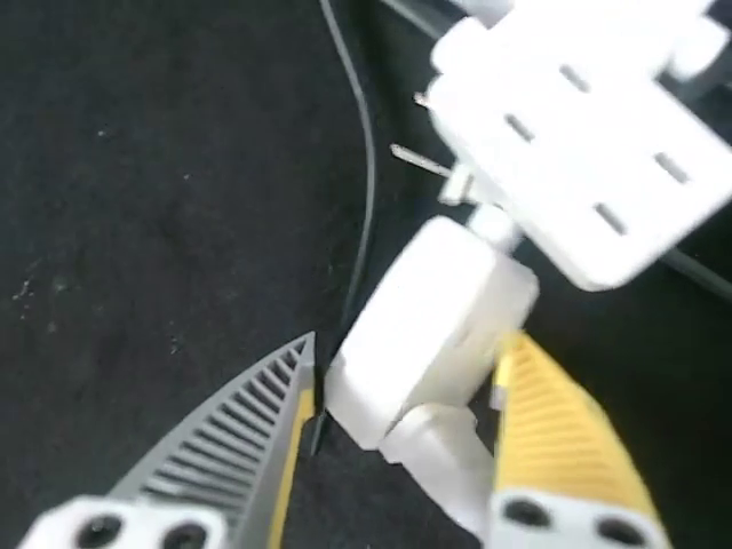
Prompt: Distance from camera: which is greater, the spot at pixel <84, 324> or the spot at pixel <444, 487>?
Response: the spot at pixel <84, 324>

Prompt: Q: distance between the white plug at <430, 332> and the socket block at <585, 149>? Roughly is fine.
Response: approximately 4 cm

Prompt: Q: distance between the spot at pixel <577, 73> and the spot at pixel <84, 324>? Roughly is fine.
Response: approximately 13 cm

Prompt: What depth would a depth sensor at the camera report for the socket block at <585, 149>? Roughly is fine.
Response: approximately 9 cm

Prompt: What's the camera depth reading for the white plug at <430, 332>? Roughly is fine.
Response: approximately 10 cm

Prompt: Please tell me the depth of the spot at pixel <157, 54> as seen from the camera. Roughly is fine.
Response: approximately 13 cm

